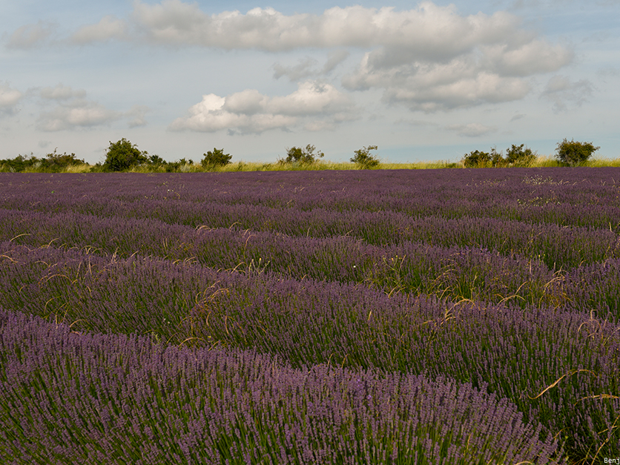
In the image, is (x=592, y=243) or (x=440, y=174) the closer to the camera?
(x=592, y=243)

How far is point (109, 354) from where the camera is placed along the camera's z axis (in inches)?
62.4

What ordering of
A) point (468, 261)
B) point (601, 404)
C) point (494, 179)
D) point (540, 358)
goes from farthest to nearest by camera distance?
point (494, 179) → point (468, 261) → point (540, 358) → point (601, 404)

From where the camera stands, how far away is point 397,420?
1.06 meters

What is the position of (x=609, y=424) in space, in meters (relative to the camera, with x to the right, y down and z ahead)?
(0.91, 0.58, 1.26)

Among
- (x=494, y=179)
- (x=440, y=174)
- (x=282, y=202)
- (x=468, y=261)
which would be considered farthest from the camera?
(x=440, y=174)

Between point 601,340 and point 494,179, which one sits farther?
point 494,179

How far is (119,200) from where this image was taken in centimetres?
741

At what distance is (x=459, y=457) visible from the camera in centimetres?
99

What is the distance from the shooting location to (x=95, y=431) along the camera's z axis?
1.22 m

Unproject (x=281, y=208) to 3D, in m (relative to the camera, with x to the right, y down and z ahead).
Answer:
(-0.41, -0.35, 6.08)

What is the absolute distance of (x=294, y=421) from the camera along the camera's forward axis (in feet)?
3.63

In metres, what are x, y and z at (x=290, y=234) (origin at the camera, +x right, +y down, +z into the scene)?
(-0.21, 0.02, 4.51)

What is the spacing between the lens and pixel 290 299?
2108 millimetres

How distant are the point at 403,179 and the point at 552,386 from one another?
1090 centimetres

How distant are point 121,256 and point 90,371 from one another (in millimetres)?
2274

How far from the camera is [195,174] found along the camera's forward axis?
63.7 ft

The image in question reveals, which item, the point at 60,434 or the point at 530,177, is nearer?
the point at 60,434

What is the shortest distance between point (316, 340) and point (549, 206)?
4.36 meters

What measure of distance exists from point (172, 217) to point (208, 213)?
70 cm

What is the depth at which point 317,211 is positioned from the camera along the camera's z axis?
16.6 feet

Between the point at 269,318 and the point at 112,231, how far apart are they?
10.7 ft

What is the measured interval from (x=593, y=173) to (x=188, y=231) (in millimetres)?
12714
